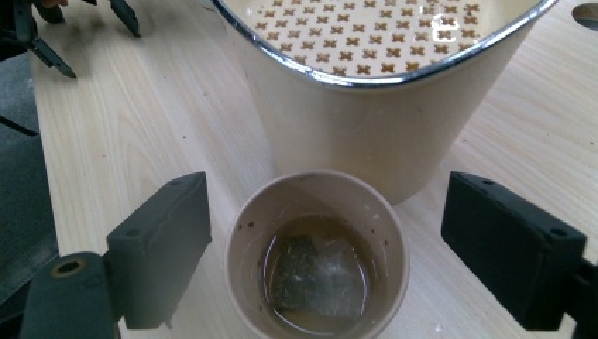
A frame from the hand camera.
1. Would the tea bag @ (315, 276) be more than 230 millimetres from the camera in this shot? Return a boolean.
false
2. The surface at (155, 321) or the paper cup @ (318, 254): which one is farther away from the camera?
the paper cup @ (318, 254)
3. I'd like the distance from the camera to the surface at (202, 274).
203 millimetres
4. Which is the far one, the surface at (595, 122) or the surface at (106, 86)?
the surface at (106, 86)
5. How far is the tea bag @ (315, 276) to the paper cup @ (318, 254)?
11 millimetres
